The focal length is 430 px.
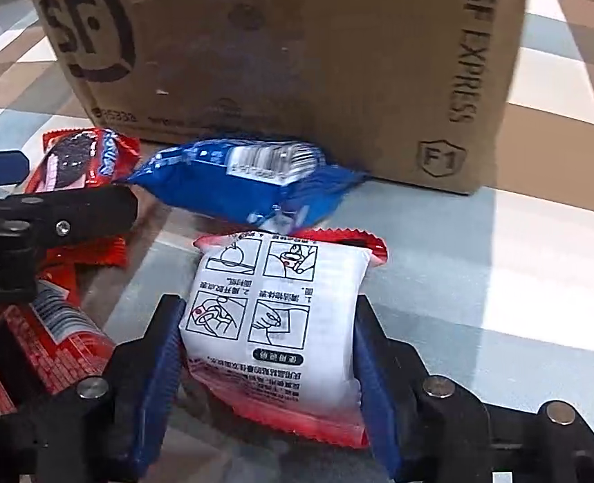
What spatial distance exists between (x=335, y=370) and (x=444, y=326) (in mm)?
73

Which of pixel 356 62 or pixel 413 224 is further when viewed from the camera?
pixel 413 224

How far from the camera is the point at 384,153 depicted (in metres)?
0.183

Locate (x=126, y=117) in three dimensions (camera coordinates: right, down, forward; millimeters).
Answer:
(-95, -69, 218)

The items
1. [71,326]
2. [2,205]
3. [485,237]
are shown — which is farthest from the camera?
[485,237]

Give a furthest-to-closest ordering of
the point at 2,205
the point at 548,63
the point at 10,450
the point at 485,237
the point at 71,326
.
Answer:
1. the point at 548,63
2. the point at 485,237
3. the point at 71,326
4. the point at 2,205
5. the point at 10,450

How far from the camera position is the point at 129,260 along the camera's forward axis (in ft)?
0.616

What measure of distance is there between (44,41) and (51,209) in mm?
343

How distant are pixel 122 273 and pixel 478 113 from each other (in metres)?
0.168

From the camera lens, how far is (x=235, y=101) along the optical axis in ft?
0.603

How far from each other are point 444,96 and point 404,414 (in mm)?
118

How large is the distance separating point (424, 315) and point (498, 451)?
0.312ft

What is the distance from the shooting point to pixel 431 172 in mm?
184

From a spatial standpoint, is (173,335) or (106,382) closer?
(106,382)

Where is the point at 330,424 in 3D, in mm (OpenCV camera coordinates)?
(10, 52, 113)

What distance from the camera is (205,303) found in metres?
0.115

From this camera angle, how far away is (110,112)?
218 mm

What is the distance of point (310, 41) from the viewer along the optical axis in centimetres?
14.5

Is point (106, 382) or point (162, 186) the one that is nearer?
point (106, 382)

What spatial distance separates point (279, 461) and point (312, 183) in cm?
10.3

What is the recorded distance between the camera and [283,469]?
134mm

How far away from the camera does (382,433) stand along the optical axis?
3.07 inches

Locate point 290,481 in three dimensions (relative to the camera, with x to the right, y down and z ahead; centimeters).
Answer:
(-0.1, 8.4, 13.1)
